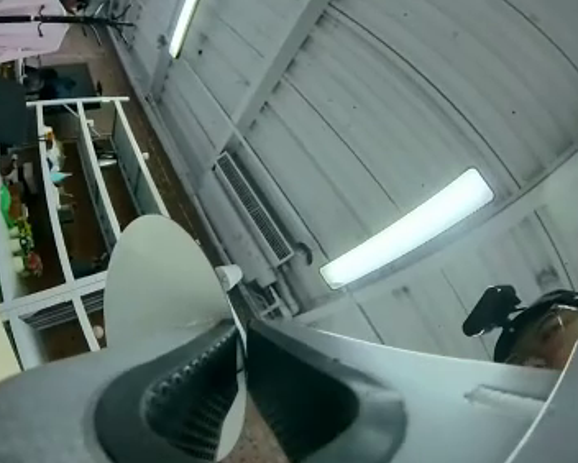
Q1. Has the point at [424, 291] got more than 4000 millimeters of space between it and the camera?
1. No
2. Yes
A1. 1.

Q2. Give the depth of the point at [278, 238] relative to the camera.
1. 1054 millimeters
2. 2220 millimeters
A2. 2.

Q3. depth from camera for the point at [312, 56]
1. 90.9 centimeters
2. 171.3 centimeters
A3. 2.

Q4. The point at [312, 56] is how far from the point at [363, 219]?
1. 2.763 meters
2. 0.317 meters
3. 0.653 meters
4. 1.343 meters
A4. 4.

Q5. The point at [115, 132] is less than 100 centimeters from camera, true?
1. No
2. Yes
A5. 1.

